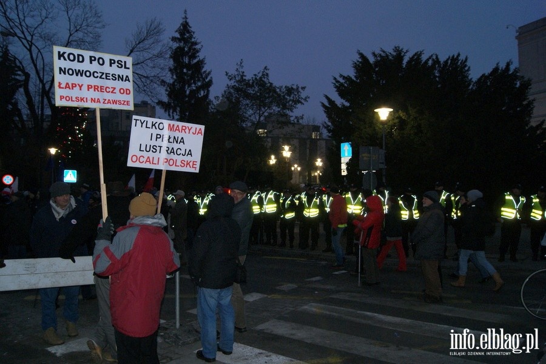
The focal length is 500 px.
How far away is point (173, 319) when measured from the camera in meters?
7.44

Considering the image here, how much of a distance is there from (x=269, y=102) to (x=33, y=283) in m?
30.1

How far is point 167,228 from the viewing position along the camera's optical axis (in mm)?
11422

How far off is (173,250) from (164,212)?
7.61m

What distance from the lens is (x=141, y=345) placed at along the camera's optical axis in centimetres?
414

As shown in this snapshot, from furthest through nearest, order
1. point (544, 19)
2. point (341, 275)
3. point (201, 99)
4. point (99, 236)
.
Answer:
point (201, 99)
point (544, 19)
point (341, 275)
point (99, 236)

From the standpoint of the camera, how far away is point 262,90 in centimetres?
3484

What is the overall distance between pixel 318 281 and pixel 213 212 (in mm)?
5290

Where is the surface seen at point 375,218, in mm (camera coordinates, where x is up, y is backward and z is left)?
(-727, -9828, -2038)

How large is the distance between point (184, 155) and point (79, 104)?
4.94 feet

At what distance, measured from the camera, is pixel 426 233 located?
8258 millimetres

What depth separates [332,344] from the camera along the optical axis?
6176mm

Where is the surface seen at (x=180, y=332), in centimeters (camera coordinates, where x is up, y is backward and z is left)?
(-195, -644, 120)

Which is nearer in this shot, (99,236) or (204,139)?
(99,236)

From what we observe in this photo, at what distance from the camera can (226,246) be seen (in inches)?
216

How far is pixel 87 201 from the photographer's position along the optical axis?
13.7m

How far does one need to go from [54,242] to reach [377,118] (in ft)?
57.5

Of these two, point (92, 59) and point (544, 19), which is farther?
point (544, 19)

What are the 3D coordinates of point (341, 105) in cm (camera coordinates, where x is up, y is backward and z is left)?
(479, -3120, -433)

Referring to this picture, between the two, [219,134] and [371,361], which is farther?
[219,134]

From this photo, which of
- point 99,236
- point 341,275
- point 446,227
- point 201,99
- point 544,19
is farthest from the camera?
point 201,99

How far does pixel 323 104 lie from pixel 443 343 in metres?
26.8

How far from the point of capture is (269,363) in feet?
18.1
